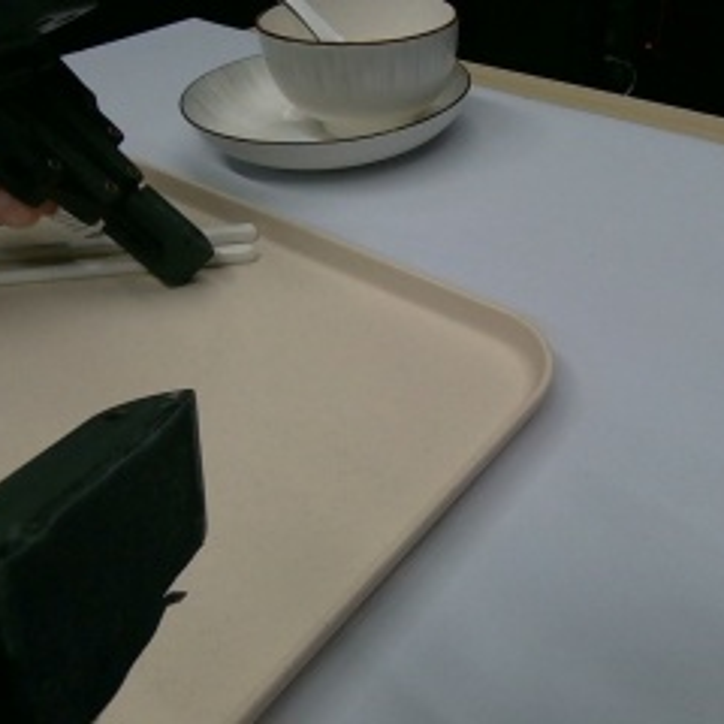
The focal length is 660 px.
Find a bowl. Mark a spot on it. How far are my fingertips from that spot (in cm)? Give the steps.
Where the fingertips would meet: at (505, 412), depth: about 11.2 cm
Bowl: at (363, 82), depth: about 34.3 cm
Forward = object depth - fingertip depth = 34.3 - 11.2 = 23.1 cm
Right of the fingertips: about -5.6 cm
Down from the fingertips: about -15.6 cm
Total distance = sqrt(forward^2 + right^2 + down^2) = sqrt(23.1^2 + (-5.6)^2 + (-15.6)^2) = 28.4 cm
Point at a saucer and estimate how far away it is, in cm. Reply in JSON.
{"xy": [236, 107], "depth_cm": 41.8}
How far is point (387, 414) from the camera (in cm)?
23.2
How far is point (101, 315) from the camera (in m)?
0.282
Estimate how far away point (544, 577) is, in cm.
18.6
